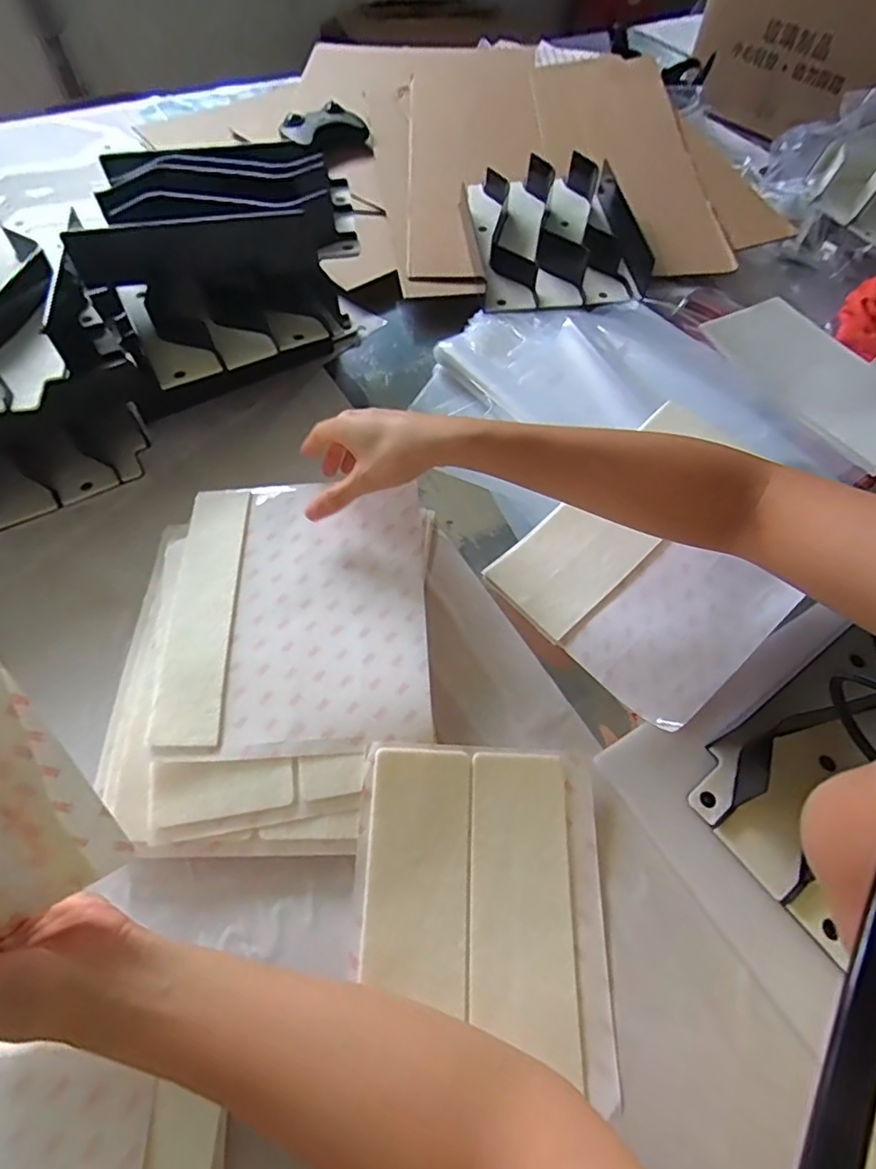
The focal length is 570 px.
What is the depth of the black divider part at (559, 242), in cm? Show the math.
Edge pixels: (473, 234), (641, 234)
Physical size ≈ 20.7 cm
Size in the image = 641 - 473 = 168 px
Distance from the camera = focal length × physical size / size in the image = 570 × 20.7 / 168 = 70.2 cm
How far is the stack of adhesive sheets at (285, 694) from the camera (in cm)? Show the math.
Edge pixels: (268, 486), (268, 855)
Physical size ≈ 28.3 cm
Size in the image = 855 - 486 = 369 px
Distance from the camera = focal length × physical size / size in the image = 570 × 28.3 / 369 = 43.7 cm
